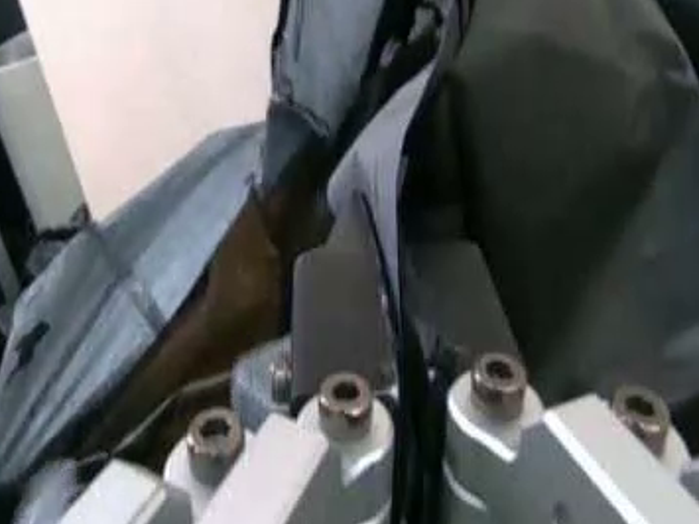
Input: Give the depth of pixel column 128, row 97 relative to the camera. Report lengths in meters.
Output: 0.697
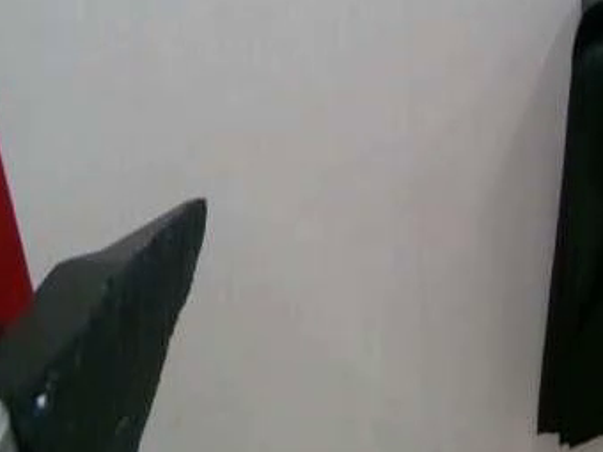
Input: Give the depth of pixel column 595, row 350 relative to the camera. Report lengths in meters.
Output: 0.407
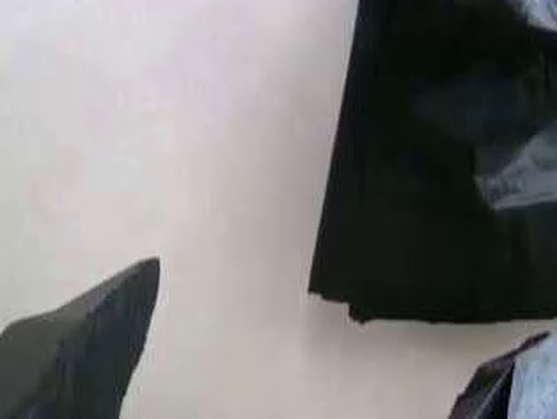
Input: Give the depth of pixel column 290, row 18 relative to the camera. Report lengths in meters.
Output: 0.524
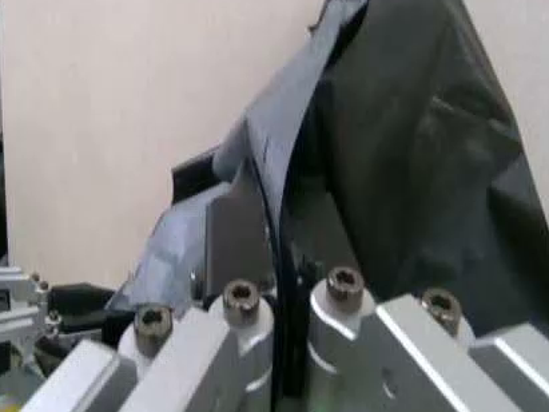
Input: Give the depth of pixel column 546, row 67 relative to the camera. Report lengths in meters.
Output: 0.314
